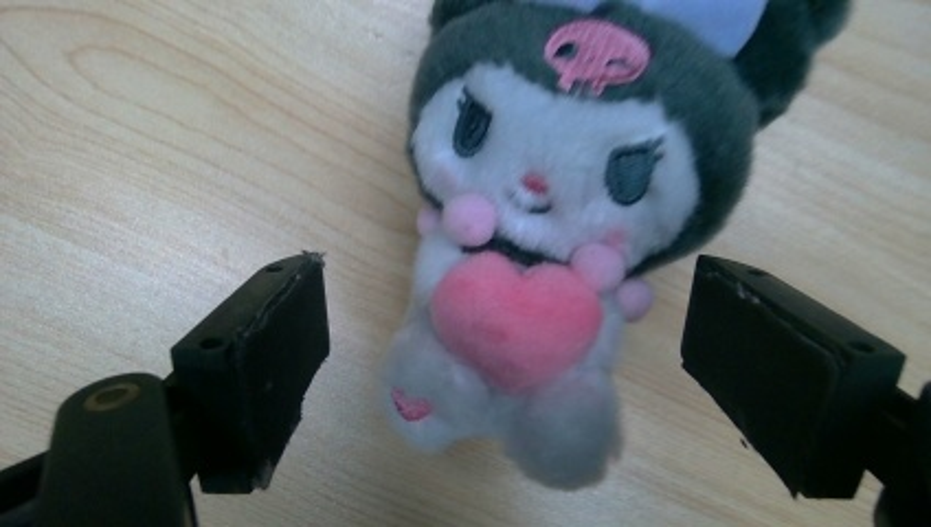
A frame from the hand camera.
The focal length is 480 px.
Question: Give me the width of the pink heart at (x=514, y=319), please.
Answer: ~2.8 cm

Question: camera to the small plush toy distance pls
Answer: ~8.4 cm

